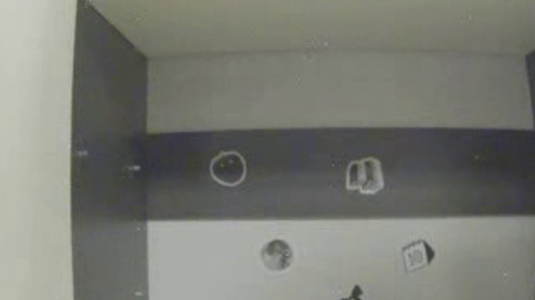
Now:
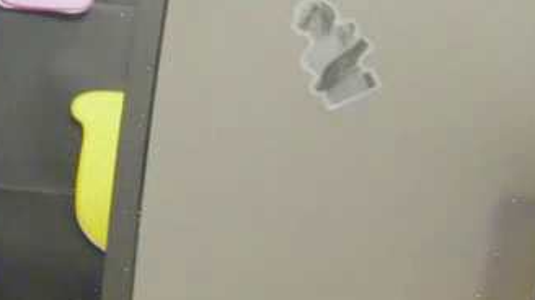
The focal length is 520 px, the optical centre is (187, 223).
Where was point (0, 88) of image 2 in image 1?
hidden
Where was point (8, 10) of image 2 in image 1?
hidden
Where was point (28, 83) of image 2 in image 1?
hidden
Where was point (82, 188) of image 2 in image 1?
hidden
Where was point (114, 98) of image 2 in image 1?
hidden
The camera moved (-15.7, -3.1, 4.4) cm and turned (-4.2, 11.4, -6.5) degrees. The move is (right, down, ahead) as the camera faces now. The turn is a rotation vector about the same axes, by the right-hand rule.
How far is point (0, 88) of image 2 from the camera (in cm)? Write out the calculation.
In image 1: hidden, so can't triangulate
Estimated depth ~ 83.4 cm
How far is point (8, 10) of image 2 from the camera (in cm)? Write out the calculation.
In image 1: hidden, so can't triangulate
Estimated depth ~ 84.3 cm
